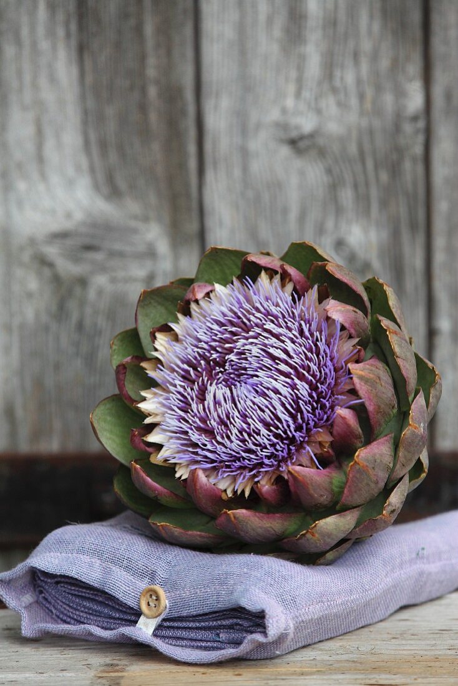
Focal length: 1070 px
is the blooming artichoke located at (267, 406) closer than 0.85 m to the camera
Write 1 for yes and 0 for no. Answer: 1
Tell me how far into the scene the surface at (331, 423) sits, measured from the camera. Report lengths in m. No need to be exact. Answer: 0.39 m, roughly.
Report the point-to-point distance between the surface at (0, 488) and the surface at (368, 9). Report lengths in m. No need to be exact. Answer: The distance is about 0.30 m.
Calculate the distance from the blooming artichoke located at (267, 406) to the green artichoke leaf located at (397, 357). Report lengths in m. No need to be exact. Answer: approx 0.05 m
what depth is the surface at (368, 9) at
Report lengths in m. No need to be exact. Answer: I'd say 0.53 m.
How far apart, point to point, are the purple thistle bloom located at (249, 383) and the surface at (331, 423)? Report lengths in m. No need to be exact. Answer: Straight line: 0.04 m.
